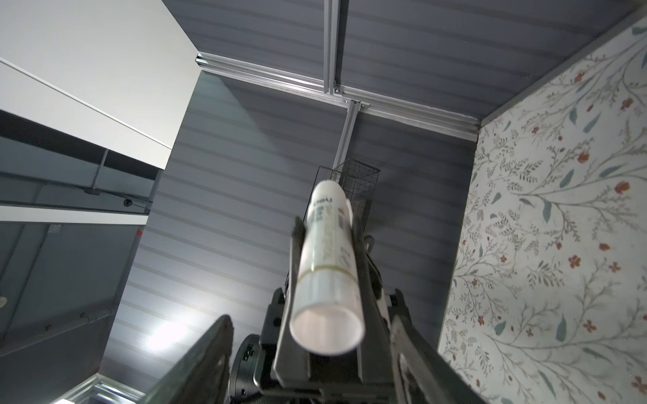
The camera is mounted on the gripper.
Question: fingers to the white tube @ (327, 266) how far
Give it in centimeters. Digits only.
Answer: 2.7

